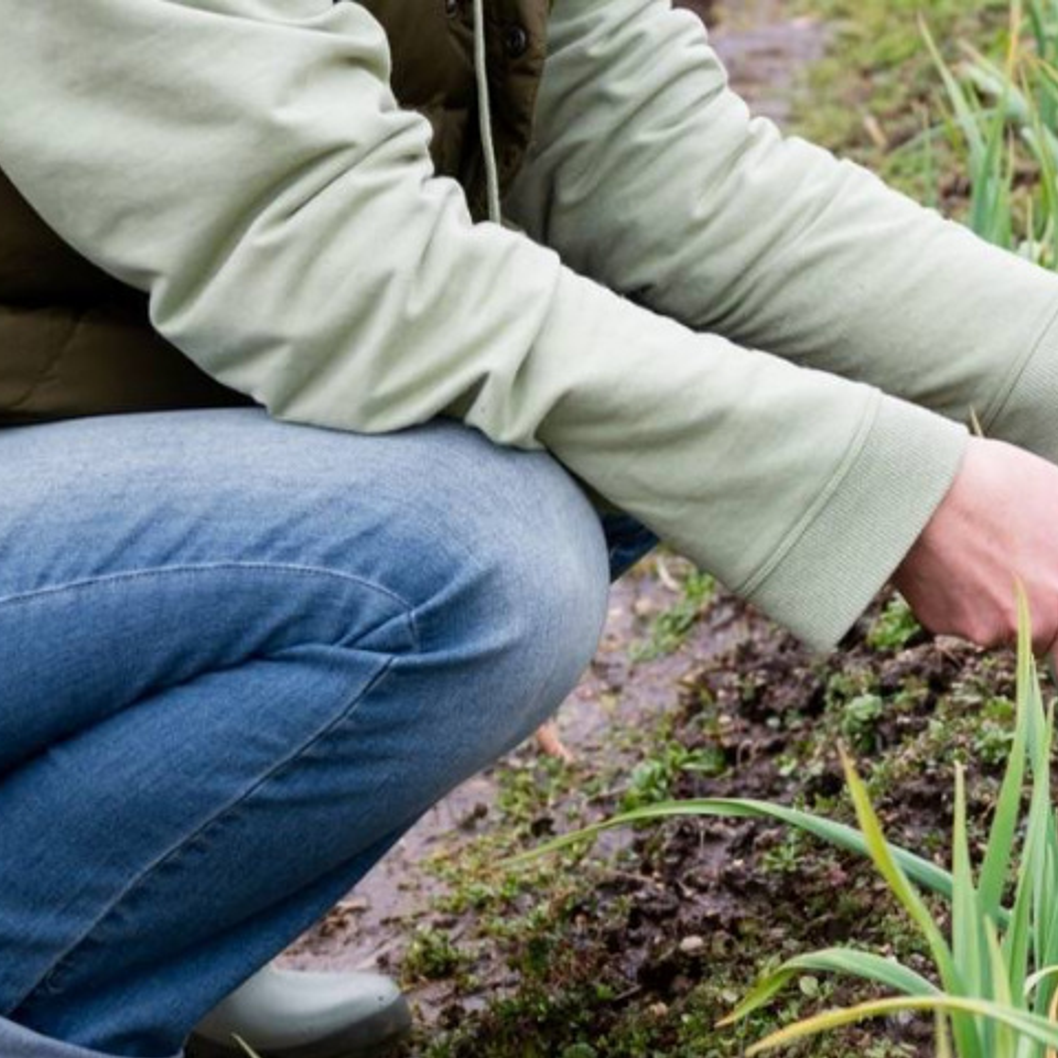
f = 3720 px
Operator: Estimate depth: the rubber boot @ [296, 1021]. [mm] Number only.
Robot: 1721
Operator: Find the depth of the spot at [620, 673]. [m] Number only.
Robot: 2.209
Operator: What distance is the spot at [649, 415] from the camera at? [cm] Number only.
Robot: 145.7
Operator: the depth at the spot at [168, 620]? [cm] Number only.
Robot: 143.7
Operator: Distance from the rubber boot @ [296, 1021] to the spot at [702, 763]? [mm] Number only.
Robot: 334
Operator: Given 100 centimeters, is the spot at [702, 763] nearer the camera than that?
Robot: no
